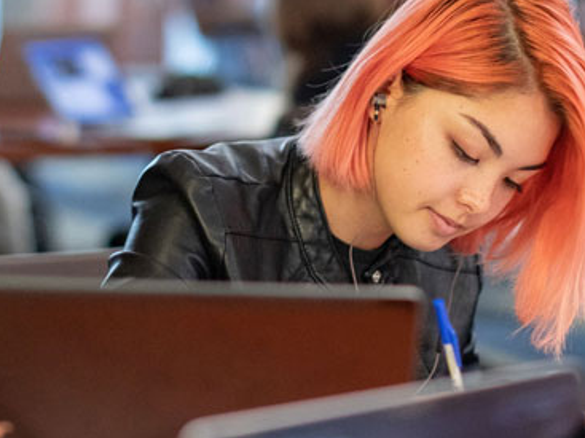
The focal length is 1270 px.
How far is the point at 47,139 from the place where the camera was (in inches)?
130

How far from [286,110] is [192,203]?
1.74 metres

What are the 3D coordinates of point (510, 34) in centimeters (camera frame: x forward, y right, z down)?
(142, 24, -21)

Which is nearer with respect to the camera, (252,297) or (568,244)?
(252,297)

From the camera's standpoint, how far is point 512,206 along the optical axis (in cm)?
159

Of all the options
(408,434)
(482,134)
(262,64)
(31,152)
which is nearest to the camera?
(408,434)

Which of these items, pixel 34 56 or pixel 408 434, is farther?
pixel 34 56

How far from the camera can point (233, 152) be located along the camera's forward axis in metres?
1.58

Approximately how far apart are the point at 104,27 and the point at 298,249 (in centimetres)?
267

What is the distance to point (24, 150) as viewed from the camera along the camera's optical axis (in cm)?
321

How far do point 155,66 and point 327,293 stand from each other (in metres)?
7.77

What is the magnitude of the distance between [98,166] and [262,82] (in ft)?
5.87

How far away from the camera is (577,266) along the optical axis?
1521 mm

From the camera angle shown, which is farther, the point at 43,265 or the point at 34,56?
the point at 34,56

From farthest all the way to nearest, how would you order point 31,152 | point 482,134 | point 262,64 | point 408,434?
point 262,64
point 31,152
point 482,134
point 408,434

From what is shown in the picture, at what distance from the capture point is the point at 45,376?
84cm

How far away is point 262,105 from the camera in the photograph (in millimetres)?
4251

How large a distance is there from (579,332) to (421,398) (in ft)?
12.5

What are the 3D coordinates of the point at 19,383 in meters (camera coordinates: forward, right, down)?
(0.84, -0.18, 0.11)

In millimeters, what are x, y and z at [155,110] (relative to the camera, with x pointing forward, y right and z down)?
(4039, -436, -345)

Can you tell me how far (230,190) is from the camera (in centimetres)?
152

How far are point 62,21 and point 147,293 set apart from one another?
7720mm

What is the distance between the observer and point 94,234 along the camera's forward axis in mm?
5866
